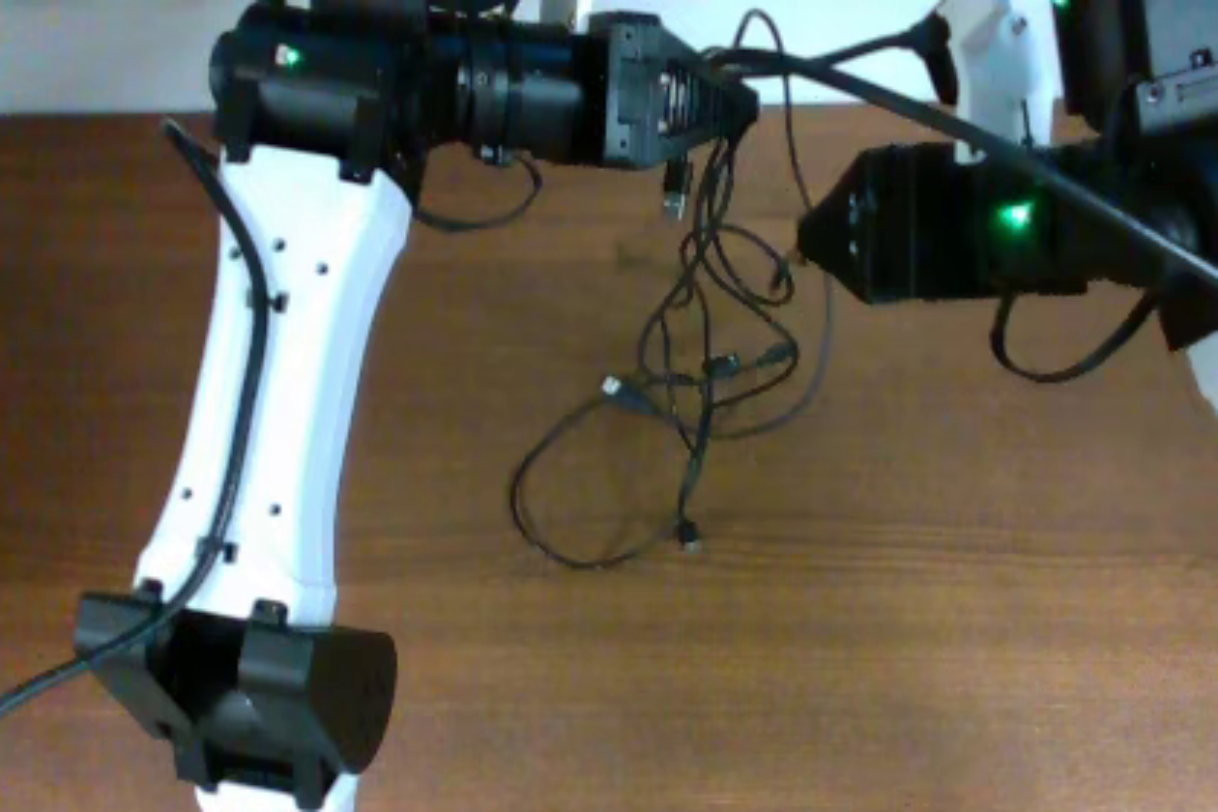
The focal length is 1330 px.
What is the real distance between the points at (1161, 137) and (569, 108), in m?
0.264
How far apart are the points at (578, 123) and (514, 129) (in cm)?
3.0
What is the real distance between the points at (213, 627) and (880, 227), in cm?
33.4
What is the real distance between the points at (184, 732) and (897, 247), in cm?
37.0
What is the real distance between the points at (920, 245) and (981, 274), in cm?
3.5
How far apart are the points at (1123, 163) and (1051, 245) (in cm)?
4.8
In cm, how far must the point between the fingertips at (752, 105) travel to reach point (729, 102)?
1.4
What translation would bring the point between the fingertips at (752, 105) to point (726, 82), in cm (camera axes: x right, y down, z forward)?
-1.4, -0.6, -1.6
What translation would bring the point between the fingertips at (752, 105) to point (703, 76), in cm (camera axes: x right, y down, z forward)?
-2.6, -0.6, -2.5
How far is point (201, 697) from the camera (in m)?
0.545
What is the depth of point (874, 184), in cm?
58.0
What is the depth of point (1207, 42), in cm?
46.7
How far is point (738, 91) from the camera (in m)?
0.661
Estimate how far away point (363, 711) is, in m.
0.556
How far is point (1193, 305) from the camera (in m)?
0.450
